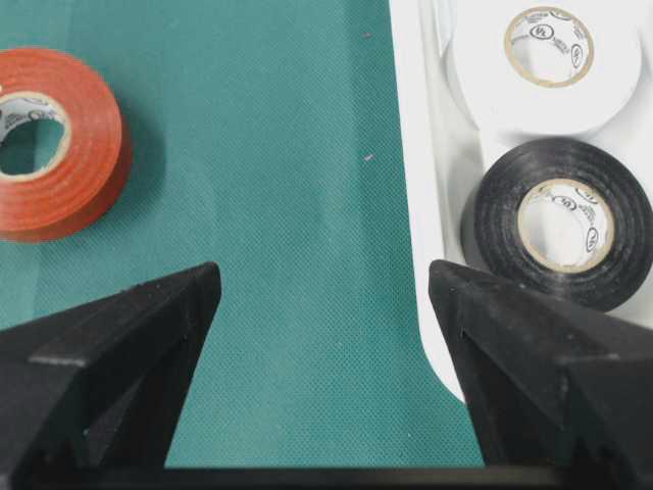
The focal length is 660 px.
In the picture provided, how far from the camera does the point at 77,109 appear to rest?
0.25 m

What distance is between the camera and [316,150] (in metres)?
0.27

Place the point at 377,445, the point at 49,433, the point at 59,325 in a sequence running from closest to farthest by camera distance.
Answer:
the point at 49,433
the point at 59,325
the point at 377,445

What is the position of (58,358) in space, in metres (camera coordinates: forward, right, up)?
(0.090, -0.036, -0.014)

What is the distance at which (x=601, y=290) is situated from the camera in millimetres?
243

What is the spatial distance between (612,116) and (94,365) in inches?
9.25

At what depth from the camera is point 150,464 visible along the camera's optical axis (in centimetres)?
11.7

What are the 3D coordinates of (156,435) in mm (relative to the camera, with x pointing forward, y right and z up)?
(120, -30, -33)

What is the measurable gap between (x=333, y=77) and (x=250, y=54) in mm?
37

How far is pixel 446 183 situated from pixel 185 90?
4.54 inches

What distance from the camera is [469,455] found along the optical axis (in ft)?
0.81

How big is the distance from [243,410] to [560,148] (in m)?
0.16

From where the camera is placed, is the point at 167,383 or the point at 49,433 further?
the point at 167,383

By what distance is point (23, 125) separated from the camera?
0.875 feet

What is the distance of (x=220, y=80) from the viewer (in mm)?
280

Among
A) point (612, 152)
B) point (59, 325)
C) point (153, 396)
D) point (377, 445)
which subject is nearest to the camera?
point (59, 325)

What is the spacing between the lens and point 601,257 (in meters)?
0.25

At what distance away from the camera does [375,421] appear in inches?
9.77

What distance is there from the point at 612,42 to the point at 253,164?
0.508ft

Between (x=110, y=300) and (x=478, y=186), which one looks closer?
(x=110, y=300)

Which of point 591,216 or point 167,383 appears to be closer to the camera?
point 167,383

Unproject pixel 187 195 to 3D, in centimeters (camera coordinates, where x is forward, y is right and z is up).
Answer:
(26.7, -5.4, 2.4)

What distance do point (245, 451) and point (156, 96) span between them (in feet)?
0.48
